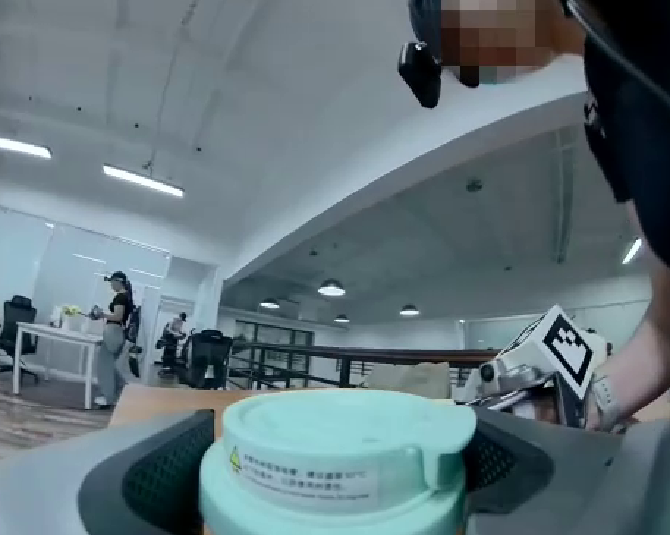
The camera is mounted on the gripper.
[INFO] real distance point (x=512, y=198) to point (x=277, y=101): 3.56 m
[INFO] real distance point (x=280, y=219) to point (x=208, y=161): 1.94 m
[INFO] real distance point (x=456, y=154) to point (x=242, y=110): 2.68 m
[INFO] which nearer point (x=390, y=381) vs point (x=512, y=198): Point (x=390, y=381)
[INFO] closest to lens, point (x=208, y=161) or point (x=277, y=101): Point (x=277, y=101)
[INFO] more remote of point (x=456, y=154) and point (x=242, y=110): Point (x=242, y=110)
[INFO] point (x=280, y=219) depth from viewpoint: 2.69 m
